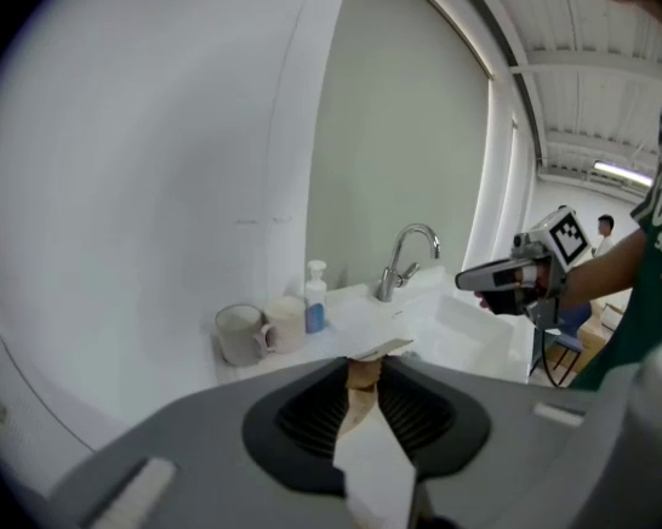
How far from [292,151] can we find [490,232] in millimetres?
1595

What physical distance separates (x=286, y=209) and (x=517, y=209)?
275.3 centimetres

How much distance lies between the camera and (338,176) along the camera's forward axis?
56.7 centimetres

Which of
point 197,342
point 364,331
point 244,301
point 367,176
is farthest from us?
point 367,176

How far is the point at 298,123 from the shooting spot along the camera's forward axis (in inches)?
12.88

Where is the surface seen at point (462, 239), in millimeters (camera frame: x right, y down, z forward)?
(1016, -203, 1199)

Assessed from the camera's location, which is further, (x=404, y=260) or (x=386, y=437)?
(x=404, y=260)

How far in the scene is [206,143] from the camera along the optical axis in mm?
268

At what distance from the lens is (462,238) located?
1.20 meters

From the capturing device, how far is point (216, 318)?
0.29 metres

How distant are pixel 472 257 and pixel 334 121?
1.50 metres

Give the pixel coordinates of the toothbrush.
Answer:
(361,376)

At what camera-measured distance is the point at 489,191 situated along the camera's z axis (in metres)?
1.12

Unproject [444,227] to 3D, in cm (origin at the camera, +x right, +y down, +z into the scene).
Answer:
(69.8, -23.7, 99.4)

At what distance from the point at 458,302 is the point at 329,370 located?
0.72 metres

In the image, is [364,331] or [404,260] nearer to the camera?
[364,331]

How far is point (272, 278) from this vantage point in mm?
414

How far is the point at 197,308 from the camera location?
1.142 ft
